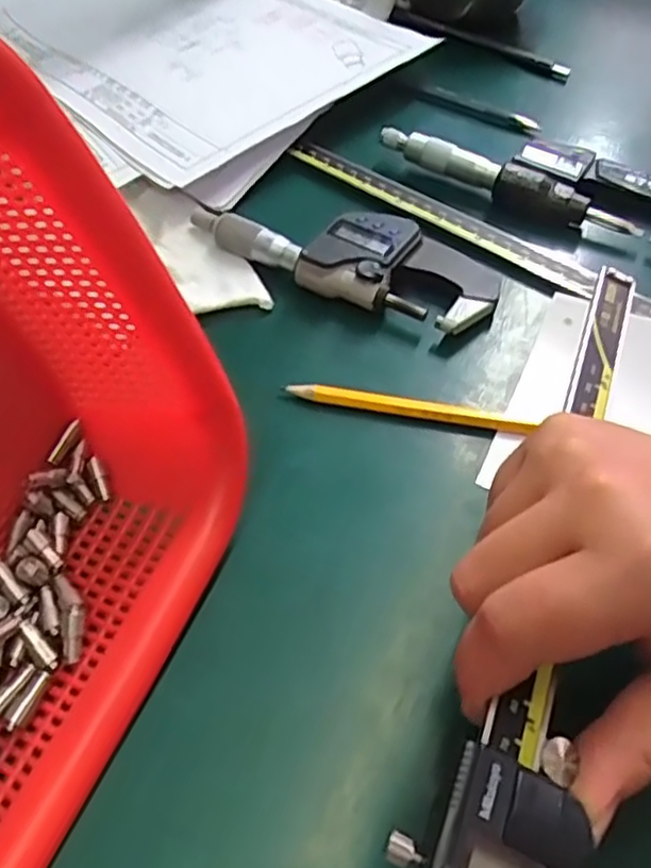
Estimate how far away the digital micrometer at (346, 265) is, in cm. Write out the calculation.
Edges: (199, 210), (497, 304)
Physical size ≈ 15.7 cm
Size in pixels = √((497 − 199)² + (304 − 210)²) = 312 px
Focal length ≈ 720 px
Depth = focal length × physical size / size in pixels = 720 × 15.7 / 312 = 36.2 cm
